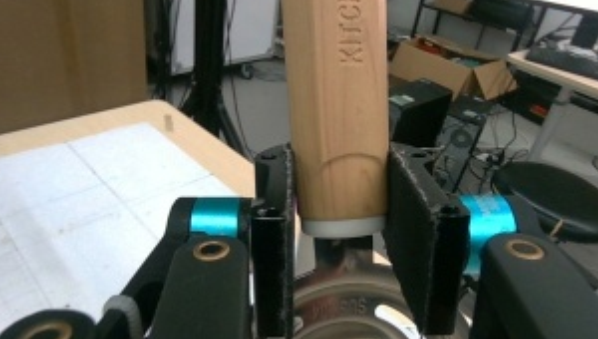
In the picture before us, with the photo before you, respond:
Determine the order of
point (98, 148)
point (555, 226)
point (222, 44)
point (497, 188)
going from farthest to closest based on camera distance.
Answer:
point (222, 44), point (497, 188), point (555, 226), point (98, 148)

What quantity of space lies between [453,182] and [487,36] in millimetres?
1705

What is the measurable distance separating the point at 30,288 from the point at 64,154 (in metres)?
0.25

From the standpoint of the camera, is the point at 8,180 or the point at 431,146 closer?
the point at 8,180

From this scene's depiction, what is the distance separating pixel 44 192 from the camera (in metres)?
0.55

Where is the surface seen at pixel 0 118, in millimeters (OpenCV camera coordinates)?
(-1230, -210, 1763)

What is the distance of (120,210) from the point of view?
540 millimetres

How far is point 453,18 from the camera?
10.263 feet

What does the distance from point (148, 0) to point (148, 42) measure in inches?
8.44

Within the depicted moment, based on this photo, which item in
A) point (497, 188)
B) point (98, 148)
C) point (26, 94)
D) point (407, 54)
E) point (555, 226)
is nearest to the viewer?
point (98, 148)

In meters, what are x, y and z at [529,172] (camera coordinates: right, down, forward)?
(0.622, 0.008, 1.172)

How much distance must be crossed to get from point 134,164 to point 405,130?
4.239 ft

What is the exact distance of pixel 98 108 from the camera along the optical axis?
206.0cm

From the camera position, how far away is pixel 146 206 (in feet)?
1.81

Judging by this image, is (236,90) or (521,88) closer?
(236,90)

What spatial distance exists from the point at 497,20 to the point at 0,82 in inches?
109.92

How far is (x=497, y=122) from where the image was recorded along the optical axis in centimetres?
254.0

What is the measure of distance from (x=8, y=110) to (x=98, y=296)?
171.1 cm

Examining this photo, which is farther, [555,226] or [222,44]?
[222,44]

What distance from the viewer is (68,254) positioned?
1.537 ft

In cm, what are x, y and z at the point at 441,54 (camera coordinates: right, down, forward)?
(88.8, -71.4, 269.3)

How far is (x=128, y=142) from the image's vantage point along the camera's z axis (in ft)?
2.20

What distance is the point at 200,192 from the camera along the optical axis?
58.8 cm
